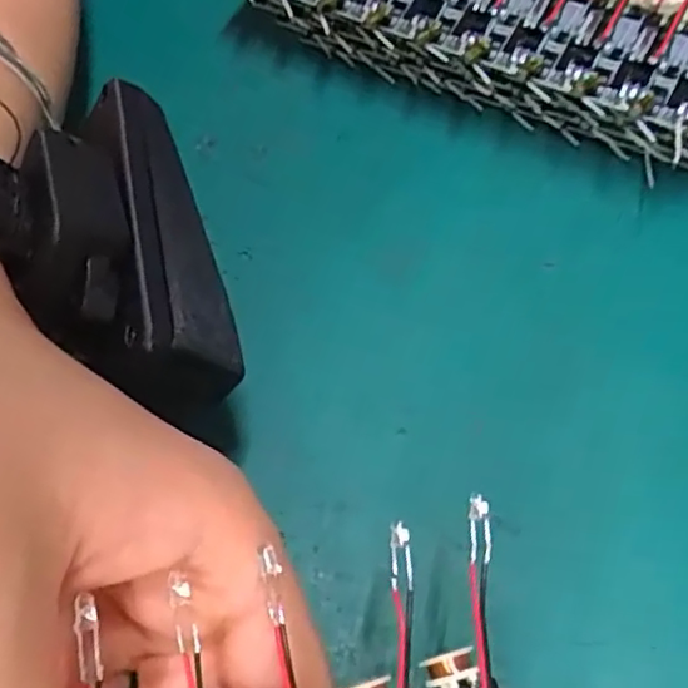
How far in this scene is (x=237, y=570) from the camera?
122mm

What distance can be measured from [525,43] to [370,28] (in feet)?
0.148

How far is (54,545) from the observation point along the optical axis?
0.105 m

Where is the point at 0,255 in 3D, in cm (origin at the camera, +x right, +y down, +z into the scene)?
(-6.4, -1.6, 13.5)

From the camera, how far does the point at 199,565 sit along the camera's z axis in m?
0.120

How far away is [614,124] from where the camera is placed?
0.754ft

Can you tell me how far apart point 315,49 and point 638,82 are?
0.104 m

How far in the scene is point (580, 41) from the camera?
226 mm

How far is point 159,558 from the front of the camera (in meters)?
0.117

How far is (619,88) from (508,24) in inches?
1.51

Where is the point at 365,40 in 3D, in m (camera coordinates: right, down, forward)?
(0.005, -0.095, 0.242)

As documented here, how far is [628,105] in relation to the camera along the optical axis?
21.8cm

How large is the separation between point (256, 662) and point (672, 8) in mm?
213

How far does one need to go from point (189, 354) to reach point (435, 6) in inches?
5.58

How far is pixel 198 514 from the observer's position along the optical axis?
0.394ft

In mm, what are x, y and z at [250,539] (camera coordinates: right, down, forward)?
(-16, 33, 123)

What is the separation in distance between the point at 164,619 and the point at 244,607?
0.048ft

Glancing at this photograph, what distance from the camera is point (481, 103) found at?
0.822 ft
